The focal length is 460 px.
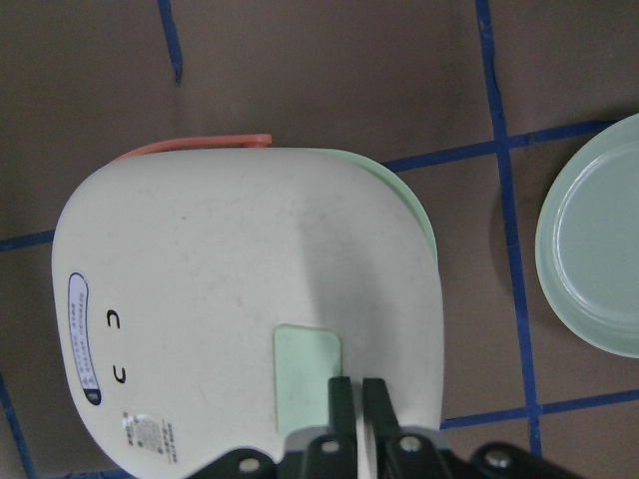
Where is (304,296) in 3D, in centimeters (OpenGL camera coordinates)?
(-0.7, -2.2, -17.5)

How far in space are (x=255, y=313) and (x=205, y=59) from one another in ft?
0.89

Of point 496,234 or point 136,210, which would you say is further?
point 496,234

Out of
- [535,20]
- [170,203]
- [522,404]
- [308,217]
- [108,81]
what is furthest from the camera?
[522,404]

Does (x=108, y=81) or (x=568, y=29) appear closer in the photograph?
(x=568, y=29)

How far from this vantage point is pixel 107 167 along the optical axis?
21.3 cm

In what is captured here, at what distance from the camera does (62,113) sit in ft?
1.29

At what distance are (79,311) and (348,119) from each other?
0.822ft

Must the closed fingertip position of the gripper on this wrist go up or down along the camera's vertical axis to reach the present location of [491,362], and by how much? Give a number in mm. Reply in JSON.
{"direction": "down", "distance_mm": 52}

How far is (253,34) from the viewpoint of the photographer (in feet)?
1.22

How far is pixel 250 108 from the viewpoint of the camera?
1.258ft

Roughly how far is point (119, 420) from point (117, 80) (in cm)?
28.4

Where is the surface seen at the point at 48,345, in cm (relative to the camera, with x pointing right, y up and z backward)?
(-25.6, -9.9, -43.3)

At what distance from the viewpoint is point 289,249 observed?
0.18 metres

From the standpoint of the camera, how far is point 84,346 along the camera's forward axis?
221mm

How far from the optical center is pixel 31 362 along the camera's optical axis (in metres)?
0.44

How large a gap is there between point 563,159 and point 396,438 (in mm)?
336

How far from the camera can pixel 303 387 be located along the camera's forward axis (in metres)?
0.18

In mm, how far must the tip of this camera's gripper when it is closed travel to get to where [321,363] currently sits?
22

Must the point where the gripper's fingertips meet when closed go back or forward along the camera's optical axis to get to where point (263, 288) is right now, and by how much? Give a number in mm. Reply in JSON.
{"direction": "forward", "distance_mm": 21}

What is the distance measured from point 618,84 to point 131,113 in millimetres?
396

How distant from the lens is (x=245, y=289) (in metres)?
0.18

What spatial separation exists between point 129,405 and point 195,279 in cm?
7.4

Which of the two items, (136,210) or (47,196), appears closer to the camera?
(136,210)

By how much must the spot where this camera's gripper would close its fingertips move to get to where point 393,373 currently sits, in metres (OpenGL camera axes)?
(0.015, 0.008, -0.010)

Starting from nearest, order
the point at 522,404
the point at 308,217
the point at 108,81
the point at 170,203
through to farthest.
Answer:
the point at 308,217, the point at 170,203, the point at 108,81, the point at 522,404

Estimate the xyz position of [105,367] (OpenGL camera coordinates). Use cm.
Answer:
(-10.1, -6.0, -21.8)
